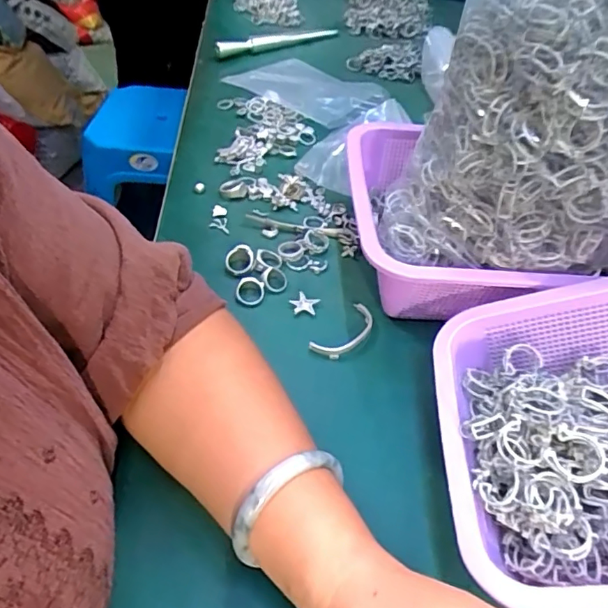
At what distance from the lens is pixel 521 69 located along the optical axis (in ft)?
0.989

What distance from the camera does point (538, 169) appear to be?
32.1 centimetres

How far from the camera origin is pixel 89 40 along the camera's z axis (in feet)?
7.660

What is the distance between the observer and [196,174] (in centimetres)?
55.9

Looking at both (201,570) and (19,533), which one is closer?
(19,533)

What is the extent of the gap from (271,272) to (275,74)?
40.2cm

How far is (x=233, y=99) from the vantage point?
663mm

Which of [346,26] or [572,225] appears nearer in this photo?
[572,225]

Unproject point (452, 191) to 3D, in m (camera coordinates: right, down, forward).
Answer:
(0.104, -0.079, 0.368)

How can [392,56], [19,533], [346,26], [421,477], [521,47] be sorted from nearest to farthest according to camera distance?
[19,533] → [521,47] → [421,477] → [392,56] → [346,26]

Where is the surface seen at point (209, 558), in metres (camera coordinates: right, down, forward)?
(-0.054, 0.144, 0.296)

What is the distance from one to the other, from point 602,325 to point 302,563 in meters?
0.254

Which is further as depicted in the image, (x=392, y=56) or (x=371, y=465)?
(x=392, y=56)

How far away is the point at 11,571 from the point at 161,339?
12.5 cm

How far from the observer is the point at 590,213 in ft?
1.077

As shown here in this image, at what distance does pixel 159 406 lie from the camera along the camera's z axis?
0.972 ft

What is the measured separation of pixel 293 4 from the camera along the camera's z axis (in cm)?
86.3

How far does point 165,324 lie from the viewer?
0.932 feet

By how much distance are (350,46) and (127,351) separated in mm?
705

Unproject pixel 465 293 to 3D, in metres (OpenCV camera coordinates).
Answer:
(0.121, -0.008, 0.392)

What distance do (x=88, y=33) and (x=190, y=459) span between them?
255.7 centimetres

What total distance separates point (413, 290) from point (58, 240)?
237 millimetres

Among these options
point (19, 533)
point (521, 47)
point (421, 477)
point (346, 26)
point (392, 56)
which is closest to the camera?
point (19, 533)
